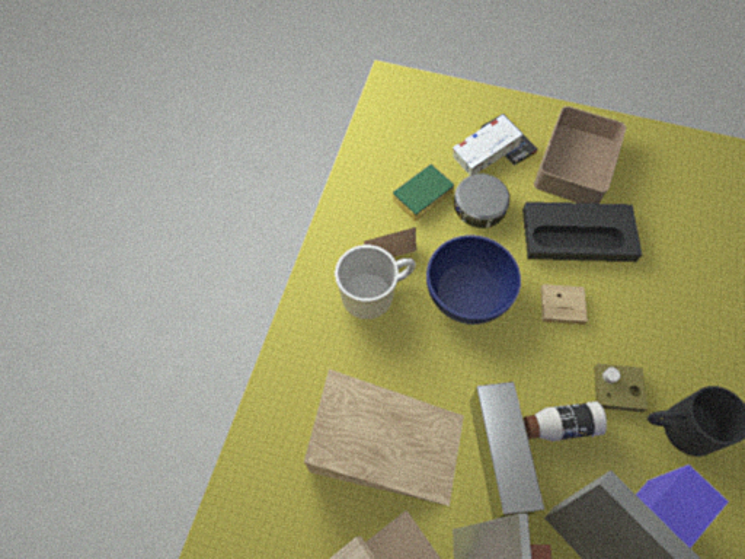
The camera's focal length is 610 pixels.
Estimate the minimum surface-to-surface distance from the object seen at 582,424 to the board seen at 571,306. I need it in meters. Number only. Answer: 0.121
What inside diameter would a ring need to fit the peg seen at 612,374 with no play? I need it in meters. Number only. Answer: 0.018
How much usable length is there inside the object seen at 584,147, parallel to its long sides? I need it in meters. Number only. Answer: 0.146
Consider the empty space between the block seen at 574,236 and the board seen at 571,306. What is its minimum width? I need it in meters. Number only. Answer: 0.048
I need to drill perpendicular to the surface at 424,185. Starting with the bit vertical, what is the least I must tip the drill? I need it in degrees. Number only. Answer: 0
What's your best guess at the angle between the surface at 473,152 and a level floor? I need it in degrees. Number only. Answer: 9
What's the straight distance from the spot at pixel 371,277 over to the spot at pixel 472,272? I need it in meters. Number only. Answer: 0.152
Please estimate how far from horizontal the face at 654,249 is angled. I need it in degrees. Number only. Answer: 0
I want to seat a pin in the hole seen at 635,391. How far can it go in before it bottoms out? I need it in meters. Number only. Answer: 0.015
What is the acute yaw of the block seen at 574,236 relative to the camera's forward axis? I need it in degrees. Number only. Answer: 89
